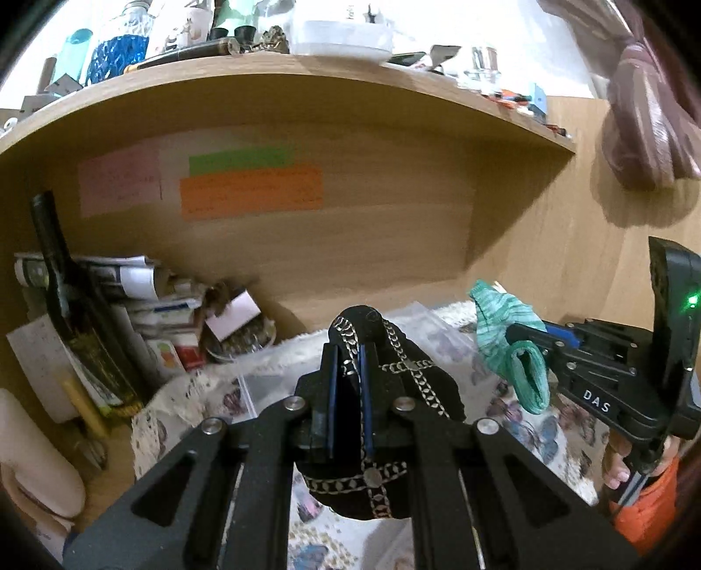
Question: Is the surface at (398,407) further back in the scene than the surface at (435,65)?
Answer: no

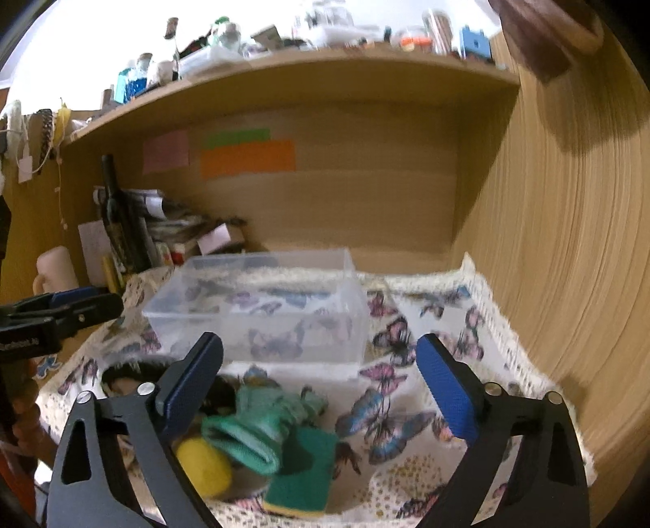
Question: Is the surface at (263,350) further back in the scene than the surface at (350,468)?
Answer: yes

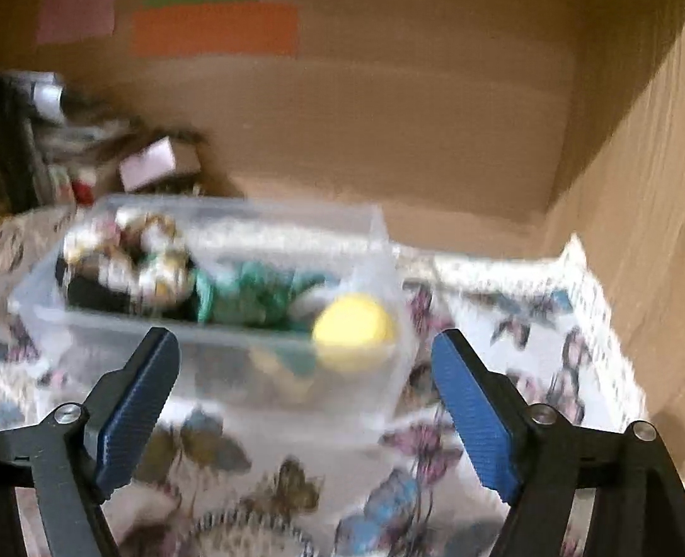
Question: Is the surface at (482,348) further back in the scene than the surface at (454,436)?
Answer: yes

